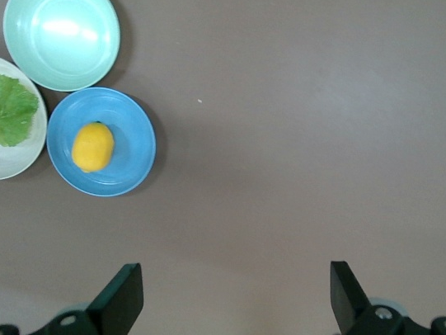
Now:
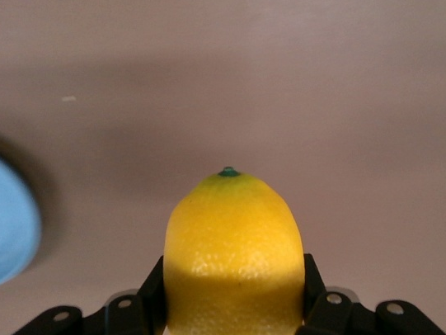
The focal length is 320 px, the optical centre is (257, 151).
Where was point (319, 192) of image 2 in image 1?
[325, 204]
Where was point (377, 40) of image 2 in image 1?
[385, 120]
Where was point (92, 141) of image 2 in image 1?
[203, 125]
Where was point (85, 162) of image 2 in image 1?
[193, 136]
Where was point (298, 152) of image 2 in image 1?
[320, 172]
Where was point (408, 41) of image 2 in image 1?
[403, 126]
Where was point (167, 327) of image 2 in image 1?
on the gripper
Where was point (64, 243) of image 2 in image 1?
[156, 183]
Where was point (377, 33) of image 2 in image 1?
[386, 116]
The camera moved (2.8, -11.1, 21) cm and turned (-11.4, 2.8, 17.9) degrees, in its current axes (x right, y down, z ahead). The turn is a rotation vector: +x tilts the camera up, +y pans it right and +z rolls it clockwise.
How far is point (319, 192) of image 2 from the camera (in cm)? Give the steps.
Same point in image 1: (325, 204)
Lens distortion: small
Corrected for the turn = (325, 204) rotated by (11.4, -2.8, -17.9) degrees = (312, 120)
Parallax in y = 120 - 192 = -72 px
Pixels from centre = 120 - 151 = -31 px
Depth = (focal length * move down - pixels from centre * move ahead) / parallax = (320 * (-11.1) - (-31) * 21) / (-72) = (-3552 - (-651)) / (-72) = -2901 / (-72) = 40.3 cm
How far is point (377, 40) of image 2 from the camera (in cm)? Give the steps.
Same point in image 1: (385, 120)
Lens distortion: small
Corrected for the turn = (385, 120) rotated by (11.4, -2.8, -17.9) degrees = (347, 18)
Parallax in x = 347 - 377 = -30 px
Pixels from centre = 347 - 257 = 90 px
Depth = (focal length * move right - pixels from centre * move ahead) / parallax = (320 * 2.8 - 90 * 21) / (-30) = (896 - 1890) / (-30) = -994 / (-30) = 33.1 cm
